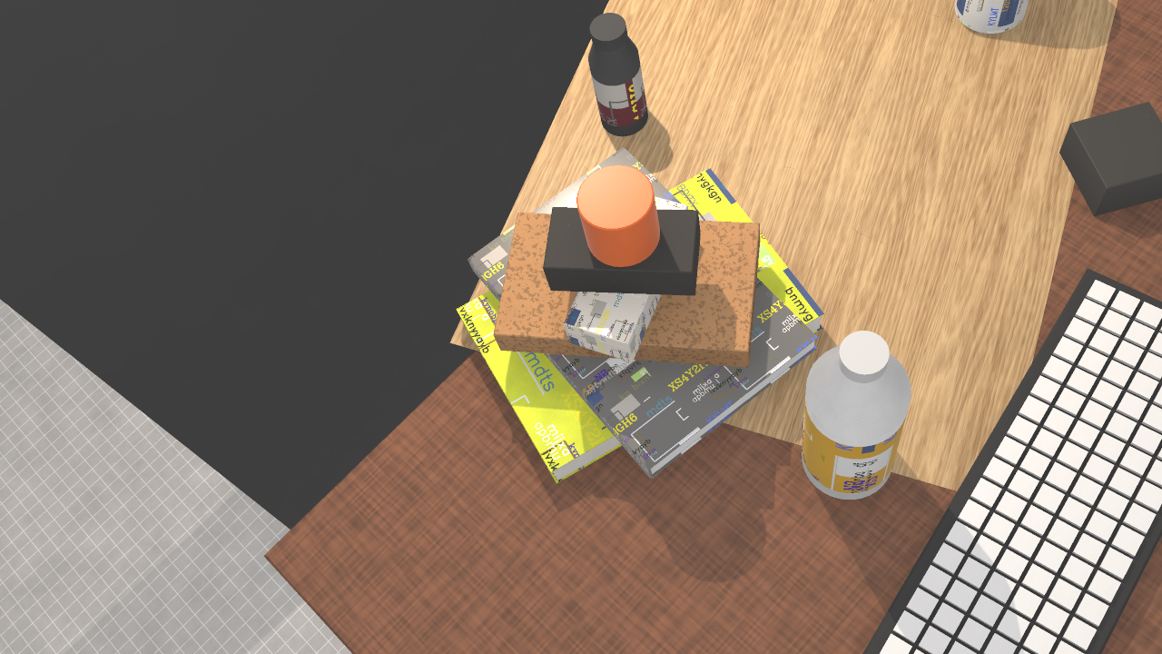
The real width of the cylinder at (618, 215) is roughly 5.0 cm.
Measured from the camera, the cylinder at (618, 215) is 75.9 cm away.
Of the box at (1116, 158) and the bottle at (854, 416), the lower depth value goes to the bottle.
